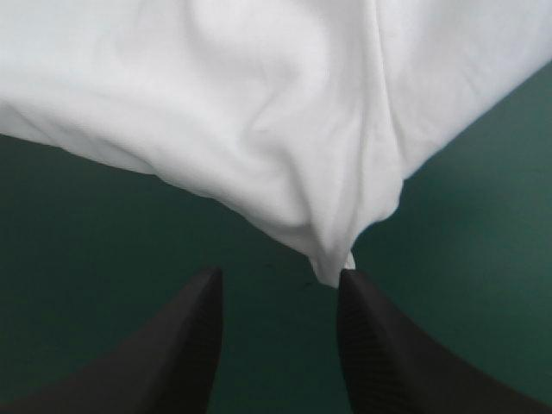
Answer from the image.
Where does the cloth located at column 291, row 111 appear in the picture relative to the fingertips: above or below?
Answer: above
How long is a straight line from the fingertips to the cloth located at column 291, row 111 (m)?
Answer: 0.073 m
